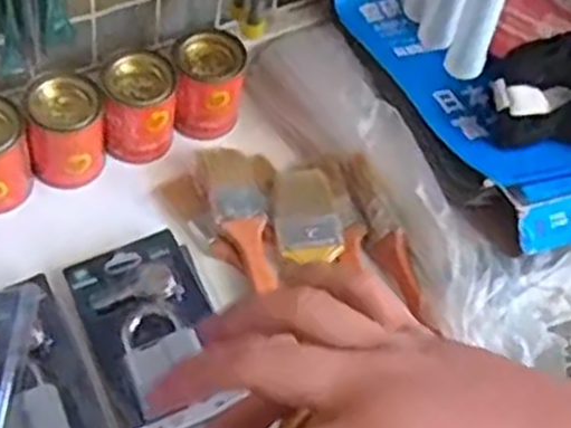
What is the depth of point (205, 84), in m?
0.601
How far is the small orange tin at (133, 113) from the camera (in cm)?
60.4
